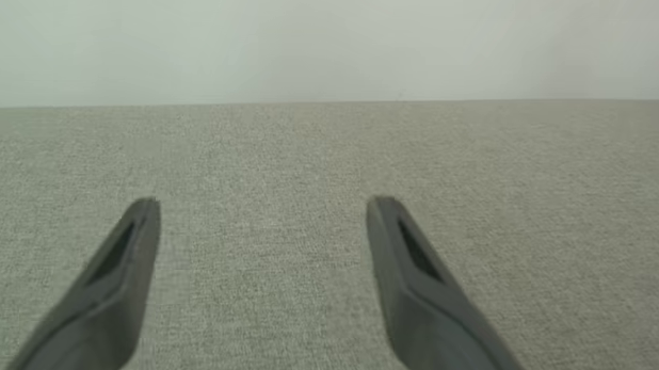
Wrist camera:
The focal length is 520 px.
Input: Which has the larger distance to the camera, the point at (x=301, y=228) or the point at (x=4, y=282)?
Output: point at (x=301, y=228)
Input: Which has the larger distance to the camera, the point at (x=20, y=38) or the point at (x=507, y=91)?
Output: point at (x=507, y=91)
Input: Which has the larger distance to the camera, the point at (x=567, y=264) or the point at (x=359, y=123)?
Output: point at (x=359, y=123)
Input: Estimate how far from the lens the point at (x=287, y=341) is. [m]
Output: 0.193
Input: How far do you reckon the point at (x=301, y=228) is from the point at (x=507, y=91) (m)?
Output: 0.448
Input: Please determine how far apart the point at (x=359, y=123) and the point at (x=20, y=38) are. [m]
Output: 0.327
